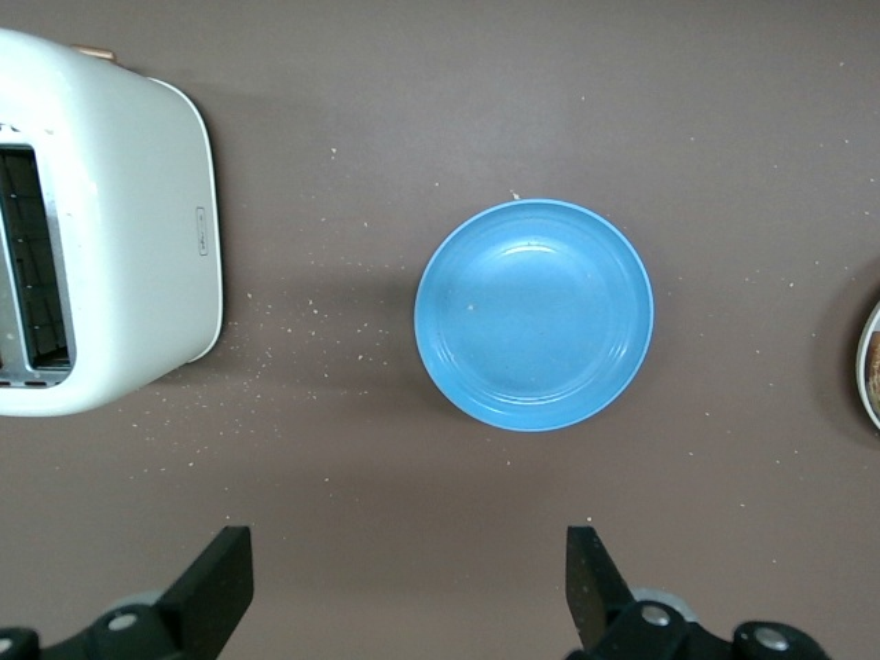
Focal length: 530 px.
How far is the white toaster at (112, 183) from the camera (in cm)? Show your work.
Physical span ≈ 21.1 cm
Endpoints: (112, 62), (112, 400)
Span in pixels = 400 - 62 = 338 px
Depth = focal length * physical span / span in pixels = 530 * 21.1 / 338 = 33.1 cm
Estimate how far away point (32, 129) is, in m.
0.28
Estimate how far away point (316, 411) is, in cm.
49.4
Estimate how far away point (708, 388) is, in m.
0.48
